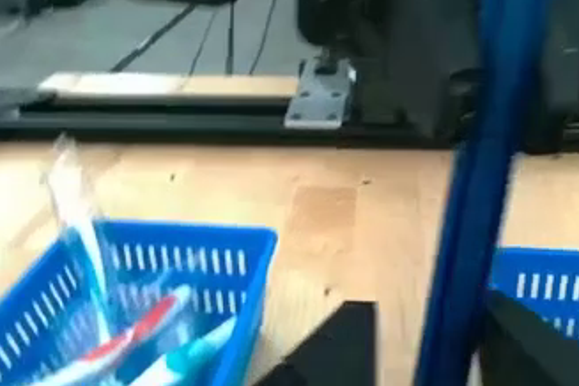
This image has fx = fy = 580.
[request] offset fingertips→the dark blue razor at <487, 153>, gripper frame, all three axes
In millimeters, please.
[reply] right 8 millimeters, then up 34 millimeters, then back 13 millimeters
